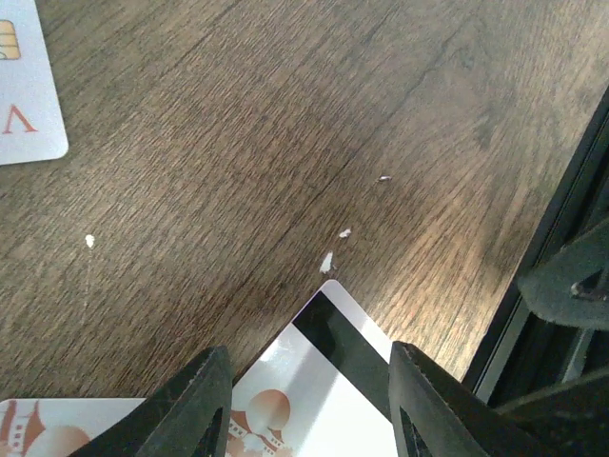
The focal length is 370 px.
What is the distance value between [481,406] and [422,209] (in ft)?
0.246

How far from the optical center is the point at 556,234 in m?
0.153

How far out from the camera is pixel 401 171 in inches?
4.87

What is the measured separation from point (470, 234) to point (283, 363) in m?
0.081

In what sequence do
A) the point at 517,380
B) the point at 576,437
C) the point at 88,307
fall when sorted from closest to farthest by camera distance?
the point at 576,437
the point at 88,307
the point at 517,380

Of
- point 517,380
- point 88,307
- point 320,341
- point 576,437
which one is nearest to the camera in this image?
point 576,437

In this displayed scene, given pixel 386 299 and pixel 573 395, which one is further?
pixel 386 299

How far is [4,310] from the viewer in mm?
80

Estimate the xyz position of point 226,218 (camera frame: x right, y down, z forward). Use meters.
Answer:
(-0.022, -0.004, 0.100)

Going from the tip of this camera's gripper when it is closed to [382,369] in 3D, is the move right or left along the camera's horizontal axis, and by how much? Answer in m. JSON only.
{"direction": "right", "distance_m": 0.023}

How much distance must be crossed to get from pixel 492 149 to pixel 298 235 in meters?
0.086

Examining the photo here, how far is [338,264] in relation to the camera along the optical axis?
113 mm

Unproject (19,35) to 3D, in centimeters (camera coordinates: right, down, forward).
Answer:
(-6.5, -4.4, 8.3)

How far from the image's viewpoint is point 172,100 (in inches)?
3.77

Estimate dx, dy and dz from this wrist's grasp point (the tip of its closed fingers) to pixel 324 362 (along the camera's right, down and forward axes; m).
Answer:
(0.004, 0.004, 0.015)

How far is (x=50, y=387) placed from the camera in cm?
8.3

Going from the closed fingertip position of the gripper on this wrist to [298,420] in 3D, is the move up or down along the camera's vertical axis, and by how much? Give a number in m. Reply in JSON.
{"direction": "down", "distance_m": 0.019}

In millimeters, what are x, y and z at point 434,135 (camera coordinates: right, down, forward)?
(44, -34, 130)

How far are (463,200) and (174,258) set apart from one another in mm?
100

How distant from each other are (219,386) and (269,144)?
6.5cm

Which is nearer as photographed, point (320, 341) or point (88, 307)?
point (88, 307)

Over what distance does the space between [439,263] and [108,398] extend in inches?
4.16

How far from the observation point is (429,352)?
0.126m

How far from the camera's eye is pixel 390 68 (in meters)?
0.124

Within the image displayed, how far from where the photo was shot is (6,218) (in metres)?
0.081

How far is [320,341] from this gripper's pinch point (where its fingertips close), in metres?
0.015

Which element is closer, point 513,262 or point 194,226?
point 194,226
